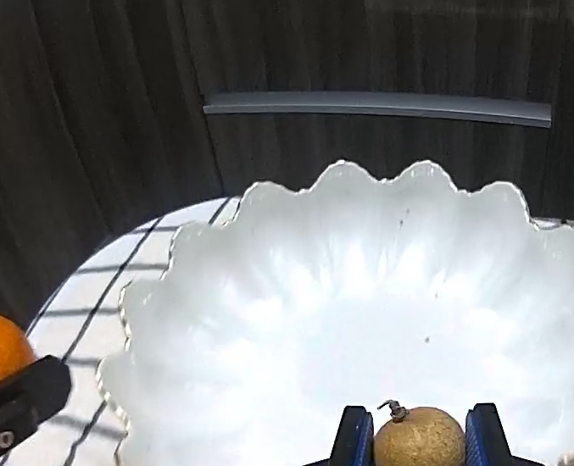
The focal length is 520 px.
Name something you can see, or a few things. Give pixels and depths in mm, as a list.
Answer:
- longan [417,452]: 99 mm

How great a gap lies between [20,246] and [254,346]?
0.874m

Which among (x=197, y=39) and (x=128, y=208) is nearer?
(x=197, y=39)

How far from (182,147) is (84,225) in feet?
1.215

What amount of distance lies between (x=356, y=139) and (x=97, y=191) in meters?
0.670

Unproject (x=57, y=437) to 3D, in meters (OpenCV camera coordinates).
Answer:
(-0.169, 0.134, 0.323)

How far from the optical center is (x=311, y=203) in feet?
1.268

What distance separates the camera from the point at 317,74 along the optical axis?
809 millimetres

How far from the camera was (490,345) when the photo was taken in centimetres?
30.4

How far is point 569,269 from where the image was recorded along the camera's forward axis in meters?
0.271

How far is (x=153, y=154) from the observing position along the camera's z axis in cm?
105.1

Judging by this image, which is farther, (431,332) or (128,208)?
(128,208)

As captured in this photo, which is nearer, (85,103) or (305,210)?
(305,210)

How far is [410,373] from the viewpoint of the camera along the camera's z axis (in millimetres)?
303

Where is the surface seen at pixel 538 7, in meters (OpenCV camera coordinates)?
(0.320, -0.317, 0.603)

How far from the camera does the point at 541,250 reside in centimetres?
29.6

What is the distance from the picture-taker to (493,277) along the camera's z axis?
1.067 feet

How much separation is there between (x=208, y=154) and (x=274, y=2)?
1.091 feet
